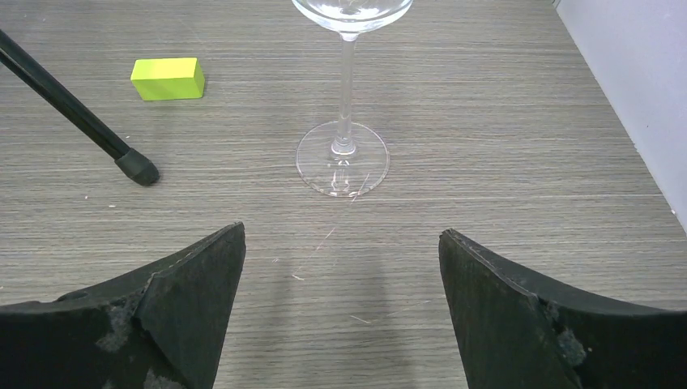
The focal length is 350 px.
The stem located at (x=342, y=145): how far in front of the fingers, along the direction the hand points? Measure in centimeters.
11.6 cm
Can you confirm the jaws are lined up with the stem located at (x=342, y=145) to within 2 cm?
Nope
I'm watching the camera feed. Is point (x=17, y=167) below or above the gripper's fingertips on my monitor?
Above
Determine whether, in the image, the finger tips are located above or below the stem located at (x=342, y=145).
Below
